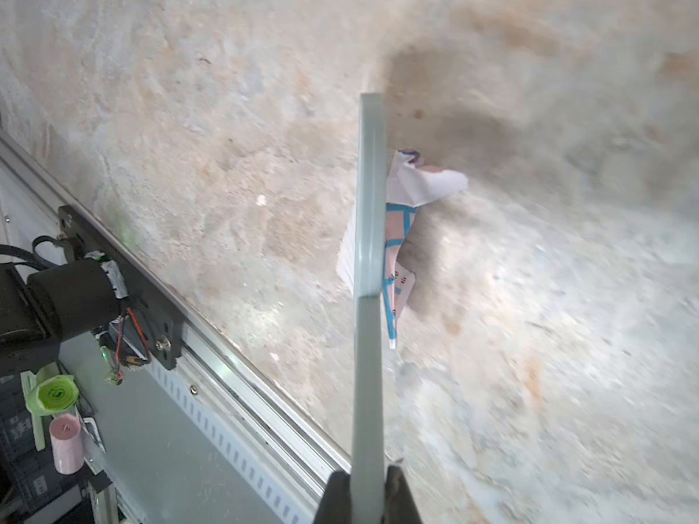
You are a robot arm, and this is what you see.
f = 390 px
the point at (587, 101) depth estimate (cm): 14
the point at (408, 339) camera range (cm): 21
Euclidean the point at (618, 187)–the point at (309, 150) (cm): 14
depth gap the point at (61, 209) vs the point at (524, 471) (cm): 22
